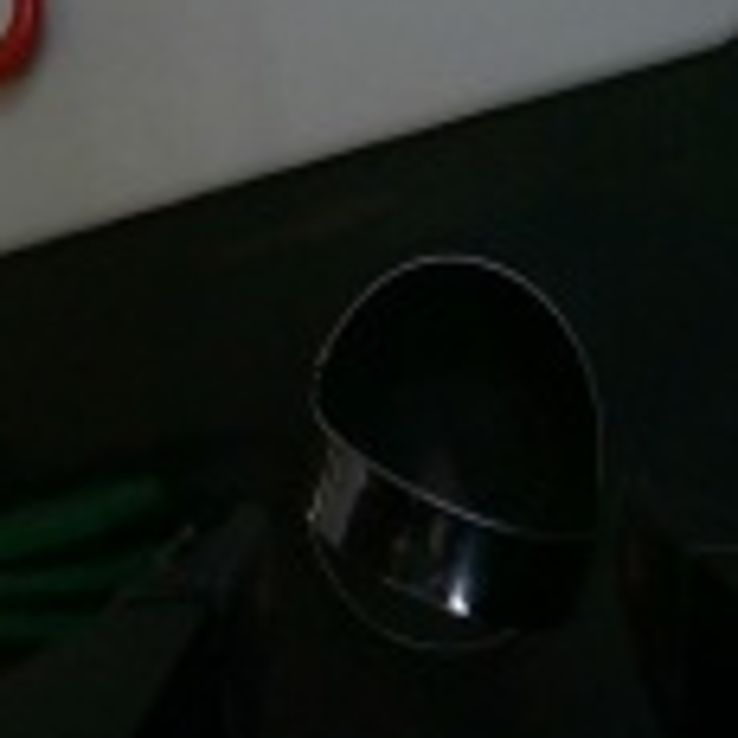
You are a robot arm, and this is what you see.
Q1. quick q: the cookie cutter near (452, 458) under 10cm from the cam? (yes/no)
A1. no

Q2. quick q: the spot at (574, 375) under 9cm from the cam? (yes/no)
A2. no

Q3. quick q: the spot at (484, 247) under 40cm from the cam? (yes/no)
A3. yes

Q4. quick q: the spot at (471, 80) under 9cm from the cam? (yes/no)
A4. no

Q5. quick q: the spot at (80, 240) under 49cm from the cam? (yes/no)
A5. yes

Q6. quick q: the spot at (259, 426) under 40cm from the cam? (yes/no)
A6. yes

